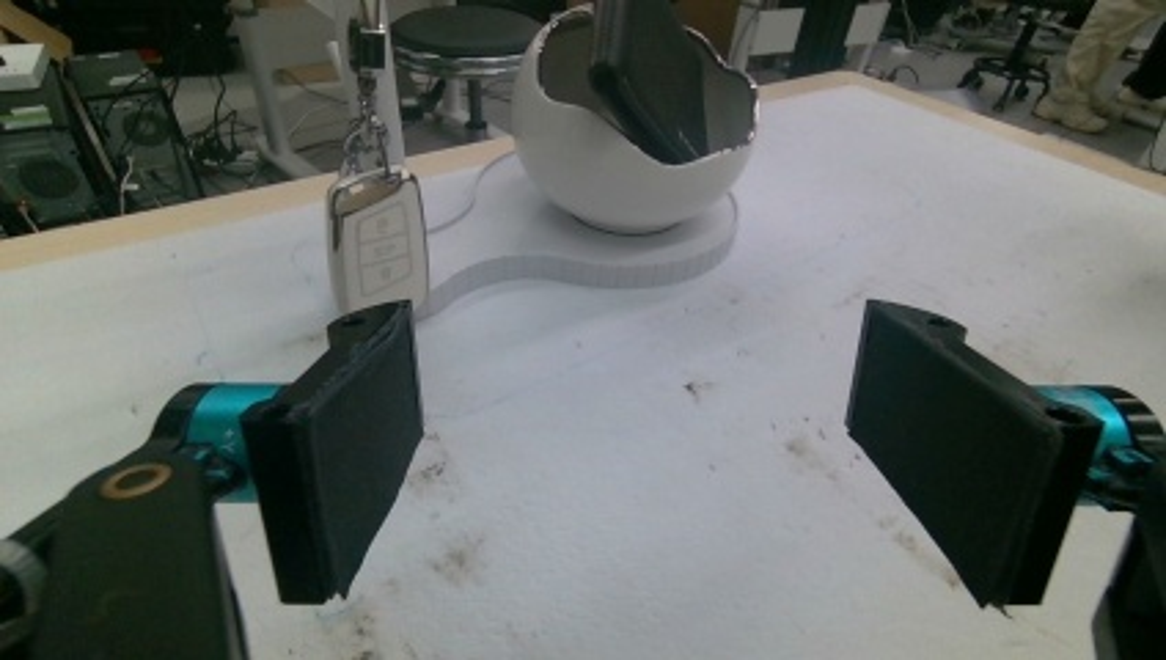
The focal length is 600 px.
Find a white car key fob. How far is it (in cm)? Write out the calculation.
Location: (378, 259)
Edge pixels: (330, 243), (425, 235)
Apparent size = sqrt((425 - 330)^2 + (243 - 235)^2) = 95 px
True size ≈ 4.2 cm
Distance from the camera = focal length * true size / apparent size = 600 * 4.2 / 95 = 26.5 cm
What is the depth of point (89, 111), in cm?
122.7
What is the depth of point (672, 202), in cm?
30.9
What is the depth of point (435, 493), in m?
0.219
